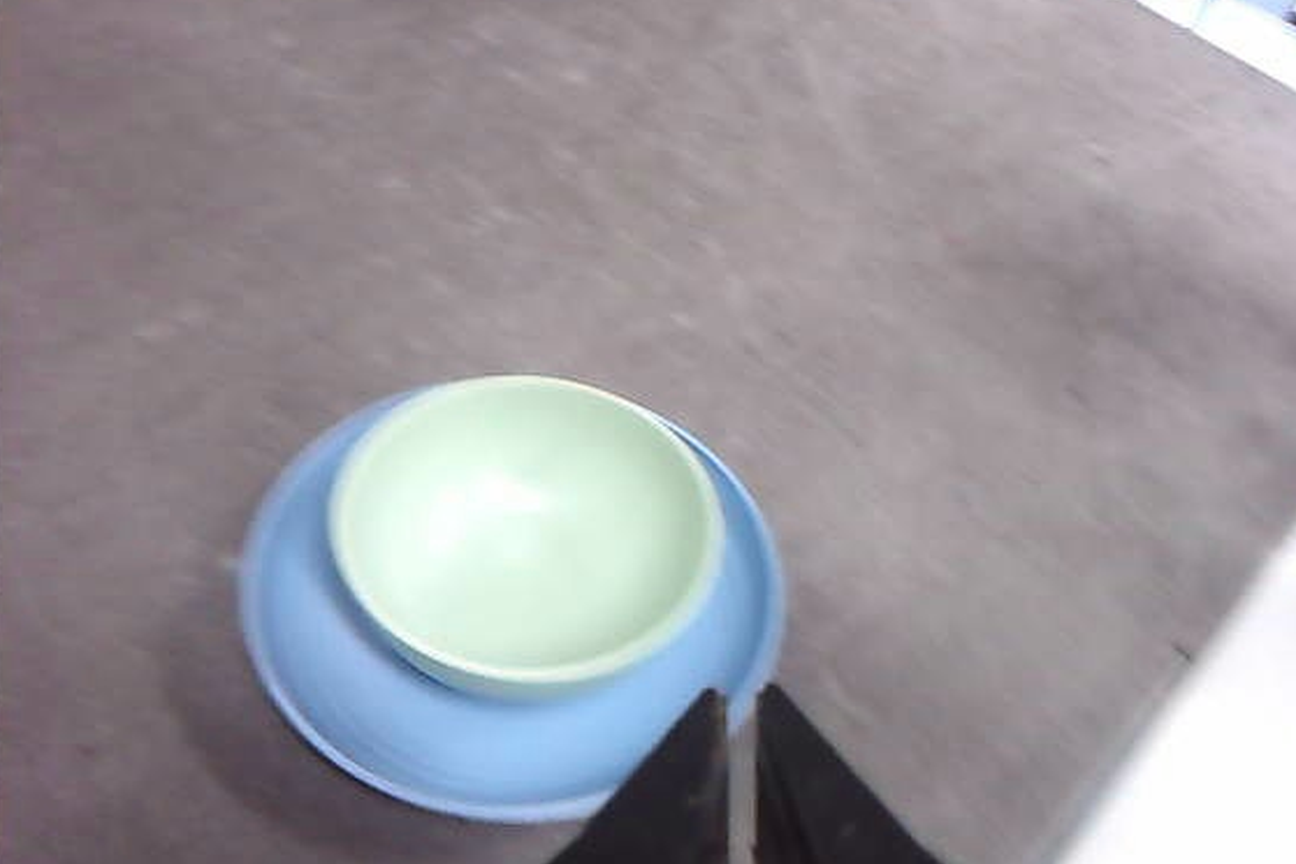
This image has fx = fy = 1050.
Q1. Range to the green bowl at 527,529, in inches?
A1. 16.9

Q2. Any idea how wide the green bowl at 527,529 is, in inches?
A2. 5.2

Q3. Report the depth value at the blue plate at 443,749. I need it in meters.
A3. 0.369

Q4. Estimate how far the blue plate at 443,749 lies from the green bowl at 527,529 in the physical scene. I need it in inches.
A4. 3.8

